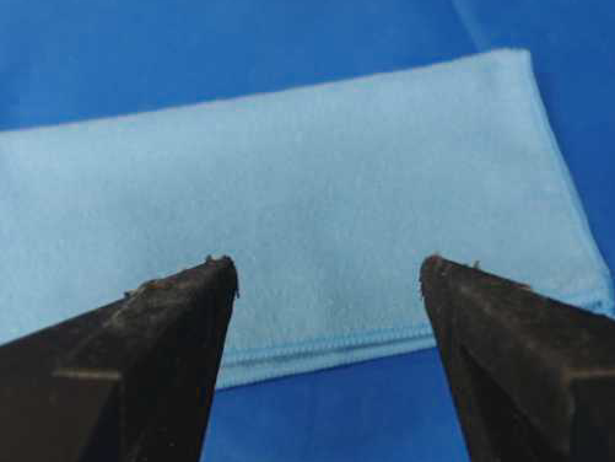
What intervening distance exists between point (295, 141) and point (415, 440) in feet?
0.504

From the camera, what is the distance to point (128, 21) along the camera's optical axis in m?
0.453

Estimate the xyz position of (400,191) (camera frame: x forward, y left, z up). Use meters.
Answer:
(0.374, -0.044, 0.019)

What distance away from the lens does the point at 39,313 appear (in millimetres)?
343

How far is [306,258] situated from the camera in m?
0.351

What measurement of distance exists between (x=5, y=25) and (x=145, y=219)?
0.174m

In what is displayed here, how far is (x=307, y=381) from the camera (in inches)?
13.05

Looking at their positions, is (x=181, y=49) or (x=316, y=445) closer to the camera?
(x=316, y=445)

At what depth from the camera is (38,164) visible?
0.386m

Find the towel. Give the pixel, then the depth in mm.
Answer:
(278, 193), 370 mm

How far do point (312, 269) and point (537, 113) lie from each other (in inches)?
5.59

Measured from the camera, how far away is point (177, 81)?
0.426 metres

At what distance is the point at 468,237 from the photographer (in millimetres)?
359

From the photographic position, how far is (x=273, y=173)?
0.377 meters

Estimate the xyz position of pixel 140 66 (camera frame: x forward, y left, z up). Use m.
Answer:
(0.433, 0.090, 0.089)

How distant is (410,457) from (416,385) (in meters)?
0.030
